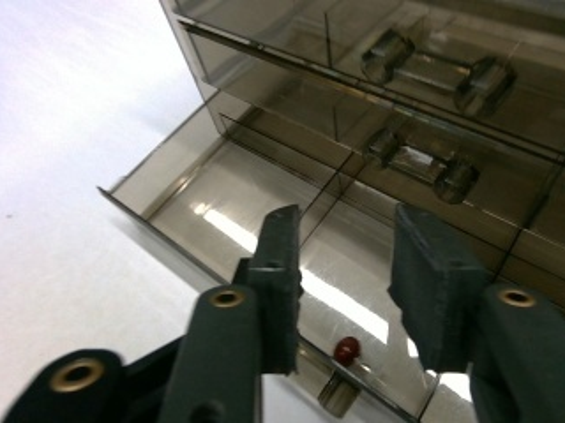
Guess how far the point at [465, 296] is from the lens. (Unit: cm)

About 7.1 centimeters.

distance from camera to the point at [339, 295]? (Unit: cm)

About 15.3 centimeters.

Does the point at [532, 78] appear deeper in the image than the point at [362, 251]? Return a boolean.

False

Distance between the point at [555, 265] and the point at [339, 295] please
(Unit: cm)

About 7.8 centimeters.

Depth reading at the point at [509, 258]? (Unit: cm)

About 13.4 centimeters.

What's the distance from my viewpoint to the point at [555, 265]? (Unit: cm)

About 12.4 centimeters.

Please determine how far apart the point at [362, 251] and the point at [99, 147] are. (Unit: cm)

About 16.7 centimeters.

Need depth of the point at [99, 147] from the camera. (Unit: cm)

About 23.2 centimeters.

